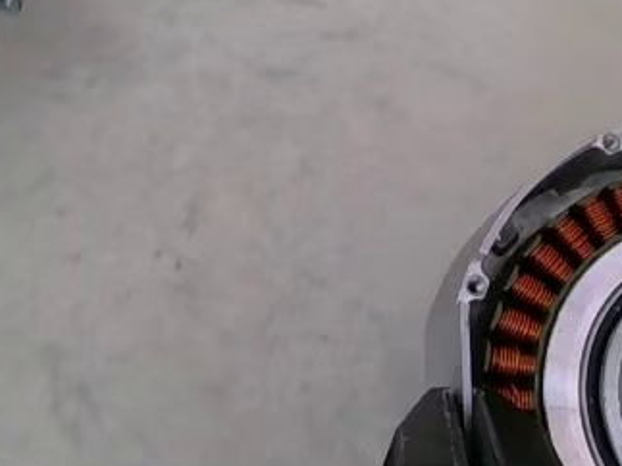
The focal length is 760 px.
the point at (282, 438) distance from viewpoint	165 mm
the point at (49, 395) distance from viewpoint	176 mm
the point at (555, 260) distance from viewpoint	121 mm
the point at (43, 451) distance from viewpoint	170 mm
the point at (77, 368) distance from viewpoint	179 mm
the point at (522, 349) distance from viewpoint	119 mm
